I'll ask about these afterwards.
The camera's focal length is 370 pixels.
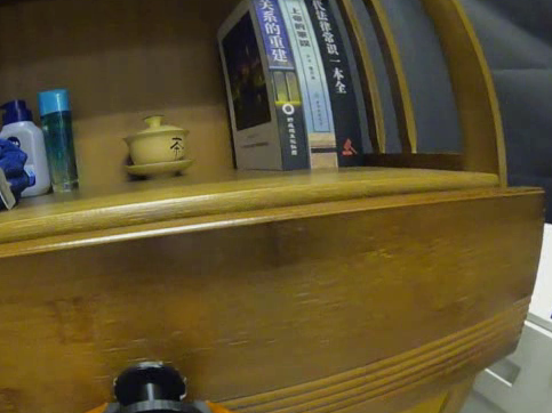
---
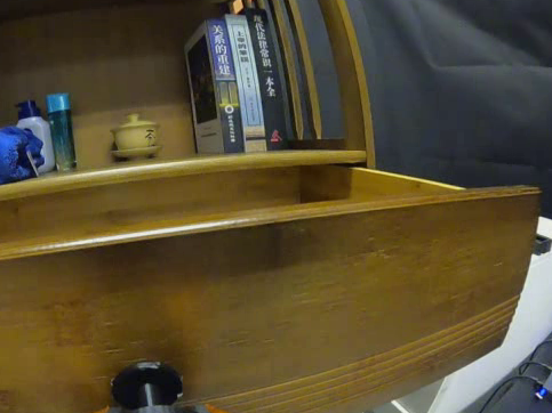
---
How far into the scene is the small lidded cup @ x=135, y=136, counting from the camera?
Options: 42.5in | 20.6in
20.6in

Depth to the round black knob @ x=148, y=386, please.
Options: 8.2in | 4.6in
4.6in

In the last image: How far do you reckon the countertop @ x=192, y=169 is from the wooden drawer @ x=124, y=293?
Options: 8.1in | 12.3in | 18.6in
8.1in

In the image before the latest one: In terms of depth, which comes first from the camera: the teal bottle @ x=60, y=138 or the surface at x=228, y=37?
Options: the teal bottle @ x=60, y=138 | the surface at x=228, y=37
the teal bottle @ x=60, y=138

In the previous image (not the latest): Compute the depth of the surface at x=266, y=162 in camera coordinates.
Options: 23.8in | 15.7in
15.7in

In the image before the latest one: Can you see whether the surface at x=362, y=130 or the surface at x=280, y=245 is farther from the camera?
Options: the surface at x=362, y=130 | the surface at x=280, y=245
the surface at x=362, y=130

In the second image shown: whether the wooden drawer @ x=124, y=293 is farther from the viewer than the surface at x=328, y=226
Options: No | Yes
No

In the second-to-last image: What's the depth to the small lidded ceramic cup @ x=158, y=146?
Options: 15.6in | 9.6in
15.6in

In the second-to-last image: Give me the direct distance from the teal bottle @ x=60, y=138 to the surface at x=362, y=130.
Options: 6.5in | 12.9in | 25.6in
12.9in

